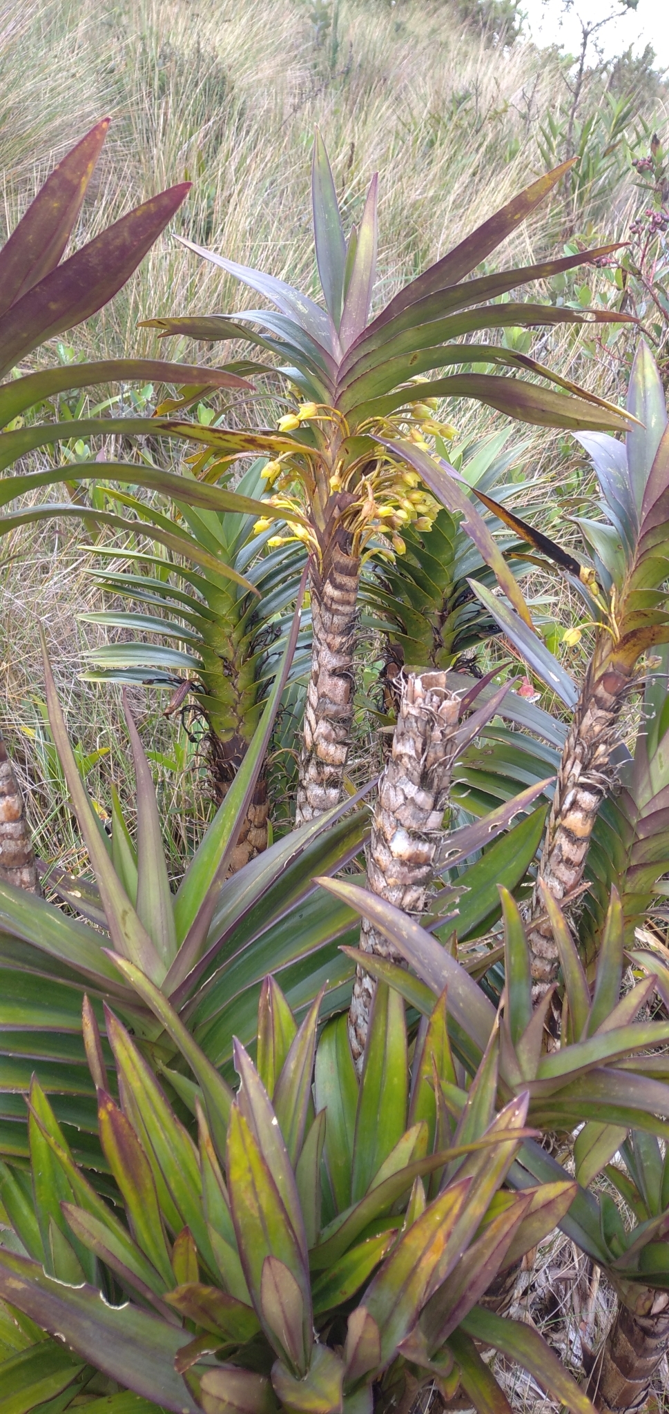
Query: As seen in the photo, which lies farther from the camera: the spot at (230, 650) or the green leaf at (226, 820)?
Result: The spot at (230, 650) is more distant.
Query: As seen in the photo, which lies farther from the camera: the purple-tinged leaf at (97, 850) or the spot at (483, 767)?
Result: The spot at (483, 767) is more distant.
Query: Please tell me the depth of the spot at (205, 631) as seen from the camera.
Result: The camera is 0.869 metres from the spot at (205, 631).
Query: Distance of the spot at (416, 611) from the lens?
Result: 0.898 metres or so.
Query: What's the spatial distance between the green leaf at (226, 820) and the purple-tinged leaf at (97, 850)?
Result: I get 0.089 metres.
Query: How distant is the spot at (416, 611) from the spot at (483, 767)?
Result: Around 0.184 metres, point to point.
